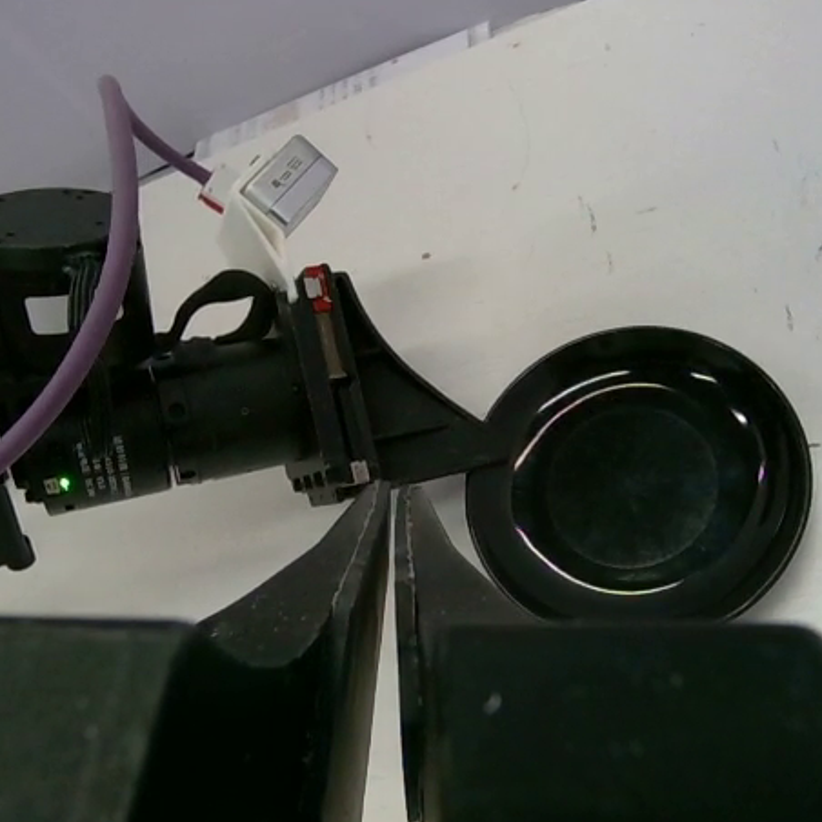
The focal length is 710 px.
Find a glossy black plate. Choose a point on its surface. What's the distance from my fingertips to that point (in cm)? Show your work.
Where the fingertips would meet: pixel (392, 503), depth ~ 14.9 cm
Glossy black plate: pixel (650, 499), depth ~ 31.9 cm
Ahead = object depth - fingertip depth = 31.9 - 14.9 = 17.0 cm
Right of the fingertips ~ 10.8 cm
Down from the fingertips ~ 1.7 cm
Distance = sqrt(ahead**2 + right**2 + down**2) = sqrt(17.0**2 + 10.8**2 + 1.7**2) = 20.2 cm
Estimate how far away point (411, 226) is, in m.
0.497
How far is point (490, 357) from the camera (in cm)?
41.0
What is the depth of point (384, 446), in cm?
32.3
